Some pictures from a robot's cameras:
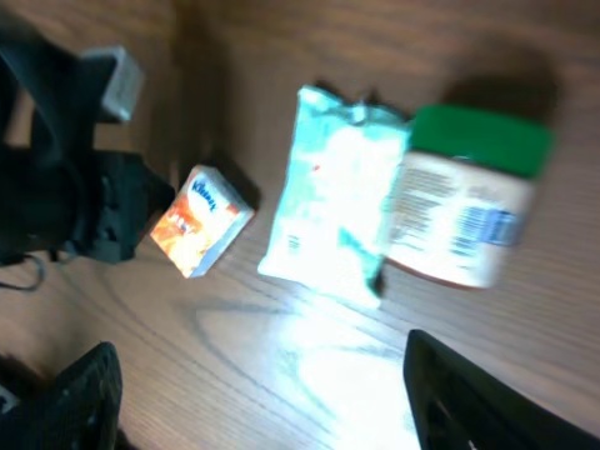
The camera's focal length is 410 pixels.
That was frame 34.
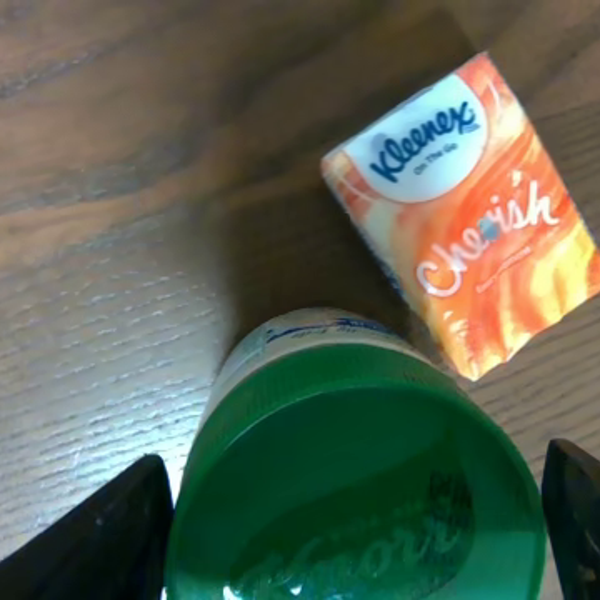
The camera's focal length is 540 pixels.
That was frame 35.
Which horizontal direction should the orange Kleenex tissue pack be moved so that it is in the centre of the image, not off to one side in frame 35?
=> Left.
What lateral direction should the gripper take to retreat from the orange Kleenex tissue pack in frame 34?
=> Right.
